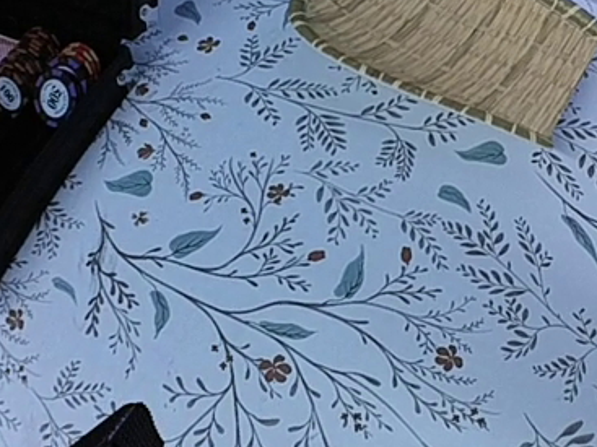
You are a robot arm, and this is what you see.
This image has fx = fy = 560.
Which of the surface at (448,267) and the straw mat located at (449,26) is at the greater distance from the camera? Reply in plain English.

Looking at the surface at (448,267) and the straw mat located at (449,26), the one further back is the straw mat located at (449,26).

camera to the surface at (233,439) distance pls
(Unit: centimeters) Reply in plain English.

The surface at (233,439) has a depth from the camera of 27.1 cm.

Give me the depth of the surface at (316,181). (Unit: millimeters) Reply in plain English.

From where the picture was taken, the surface at (316,181) is about 336 mm away.

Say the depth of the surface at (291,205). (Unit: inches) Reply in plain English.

The depth of the surface at (291,205) is 13.0 in.

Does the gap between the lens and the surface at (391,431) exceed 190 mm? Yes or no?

Yes

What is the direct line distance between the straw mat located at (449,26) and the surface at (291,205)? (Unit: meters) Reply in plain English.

The distance separating the straw mat located at (449,26) and the surface at (291,205) is roughly 0.182 m.

